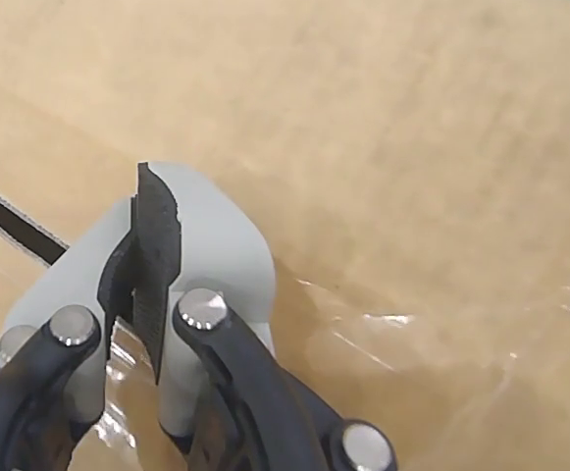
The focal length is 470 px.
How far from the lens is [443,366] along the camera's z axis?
0.115m

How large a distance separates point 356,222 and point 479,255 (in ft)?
0.086

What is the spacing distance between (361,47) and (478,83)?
28mm

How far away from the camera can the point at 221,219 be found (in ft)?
0.329

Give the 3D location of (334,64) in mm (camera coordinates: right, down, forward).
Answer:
(12, -44, 126)

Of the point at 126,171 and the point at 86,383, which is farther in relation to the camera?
the point at 126,171

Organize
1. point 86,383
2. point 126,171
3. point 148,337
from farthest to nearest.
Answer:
point 126,171, point 148,337, point 86,383

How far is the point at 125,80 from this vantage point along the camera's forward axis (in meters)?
0.132

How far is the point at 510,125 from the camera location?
120 mm

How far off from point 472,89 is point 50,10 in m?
0.129

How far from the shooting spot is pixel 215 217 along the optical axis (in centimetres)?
10.0

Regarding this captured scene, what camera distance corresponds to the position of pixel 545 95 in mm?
119

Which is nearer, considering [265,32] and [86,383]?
[86,383]

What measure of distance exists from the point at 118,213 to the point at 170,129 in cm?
3.2

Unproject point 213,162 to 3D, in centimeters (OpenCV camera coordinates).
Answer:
(-2.0, -1.9, 12.7)

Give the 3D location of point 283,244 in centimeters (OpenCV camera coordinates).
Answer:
(-0.2, 0.3, 12.2)

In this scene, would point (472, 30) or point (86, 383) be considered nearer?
point (86, 383)

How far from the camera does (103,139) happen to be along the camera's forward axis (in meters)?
0.130

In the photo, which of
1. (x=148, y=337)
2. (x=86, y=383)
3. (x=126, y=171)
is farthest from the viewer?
(x=126, y=171)

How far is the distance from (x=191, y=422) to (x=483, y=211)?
0.078m

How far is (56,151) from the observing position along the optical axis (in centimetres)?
13.2

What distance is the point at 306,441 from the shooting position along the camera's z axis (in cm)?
7.2

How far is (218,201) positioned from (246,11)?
0.063 metres
